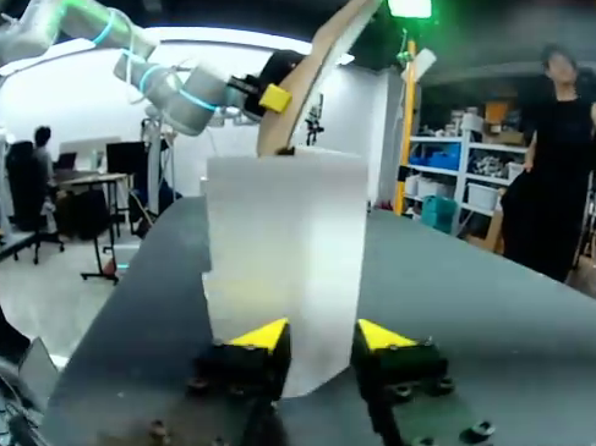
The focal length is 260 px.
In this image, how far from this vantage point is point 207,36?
7.688ft

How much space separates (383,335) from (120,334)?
7.68 inches

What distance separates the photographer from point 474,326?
0.20m

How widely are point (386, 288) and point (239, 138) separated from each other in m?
3.04

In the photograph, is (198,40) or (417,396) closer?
(417,396)

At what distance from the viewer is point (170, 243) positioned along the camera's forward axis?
1.200 ft

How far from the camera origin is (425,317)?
0.23 meters

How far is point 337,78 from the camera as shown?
3208 millimetres

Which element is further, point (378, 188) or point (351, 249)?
point (378, 188)

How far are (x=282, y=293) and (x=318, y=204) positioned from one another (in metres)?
0.04

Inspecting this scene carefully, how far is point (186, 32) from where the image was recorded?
2.20 metres

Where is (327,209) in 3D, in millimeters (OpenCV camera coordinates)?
(13, -6, 115)

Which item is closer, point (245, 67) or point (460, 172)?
point (460, 172)

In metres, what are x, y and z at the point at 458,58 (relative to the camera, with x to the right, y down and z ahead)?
(2.007, -2.147, 2.302)

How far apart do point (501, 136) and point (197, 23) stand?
392.3 cm

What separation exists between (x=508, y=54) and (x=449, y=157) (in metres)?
1.60

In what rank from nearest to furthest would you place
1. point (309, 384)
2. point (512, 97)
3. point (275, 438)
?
point (275, 438)
point (309, 384)
point (512, 97)

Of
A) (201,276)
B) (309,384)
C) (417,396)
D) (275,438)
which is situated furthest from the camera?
(201,276)

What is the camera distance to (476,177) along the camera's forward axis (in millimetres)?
2234

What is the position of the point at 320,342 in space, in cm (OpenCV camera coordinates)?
(1.2, 6.8, 13.5)

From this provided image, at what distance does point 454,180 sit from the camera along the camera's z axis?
280.9 centimetres

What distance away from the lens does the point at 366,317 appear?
229 mm

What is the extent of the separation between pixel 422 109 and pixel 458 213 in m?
1.90
